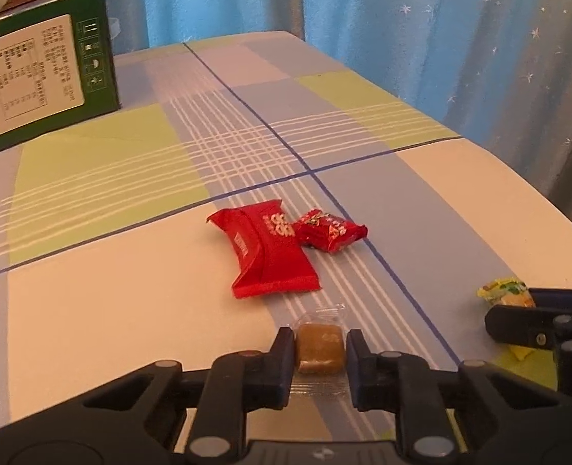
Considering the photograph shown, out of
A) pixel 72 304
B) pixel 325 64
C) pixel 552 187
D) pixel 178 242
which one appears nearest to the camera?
pixel 72 304

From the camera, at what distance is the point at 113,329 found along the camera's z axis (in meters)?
0.175

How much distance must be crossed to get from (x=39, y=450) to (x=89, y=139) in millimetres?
309

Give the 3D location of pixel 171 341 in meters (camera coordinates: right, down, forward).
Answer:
(-0.056, 0.051, 0.173)

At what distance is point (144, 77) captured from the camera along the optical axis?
41.0cm

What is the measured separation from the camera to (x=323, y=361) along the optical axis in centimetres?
13.2

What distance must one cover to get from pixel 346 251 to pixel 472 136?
2.713ft

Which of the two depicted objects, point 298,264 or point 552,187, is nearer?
point 298,264

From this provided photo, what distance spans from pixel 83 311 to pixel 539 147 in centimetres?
103.1

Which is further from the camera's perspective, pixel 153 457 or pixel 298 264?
pixel 298 264

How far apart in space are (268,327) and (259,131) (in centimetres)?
18.4

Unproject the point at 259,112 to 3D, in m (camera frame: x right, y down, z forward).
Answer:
(-0.026, -0.109, 0.338)

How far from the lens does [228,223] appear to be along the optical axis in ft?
0.685

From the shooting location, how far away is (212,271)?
20.4cm

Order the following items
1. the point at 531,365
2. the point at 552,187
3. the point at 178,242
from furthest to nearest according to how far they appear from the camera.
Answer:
1. the point at 552,187
2. the point at 178,242
3. the point at 531,365

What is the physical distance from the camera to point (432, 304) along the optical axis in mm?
192

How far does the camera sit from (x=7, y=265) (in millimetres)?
199

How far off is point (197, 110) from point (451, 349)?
290mm

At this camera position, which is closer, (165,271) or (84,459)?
(84,459)

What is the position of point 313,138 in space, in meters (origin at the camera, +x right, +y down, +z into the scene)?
(0.022, -0.077, 0.305)

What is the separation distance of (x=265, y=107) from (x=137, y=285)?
8.52 inches

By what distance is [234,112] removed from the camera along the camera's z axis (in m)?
0.335

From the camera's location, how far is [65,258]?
0.206 m
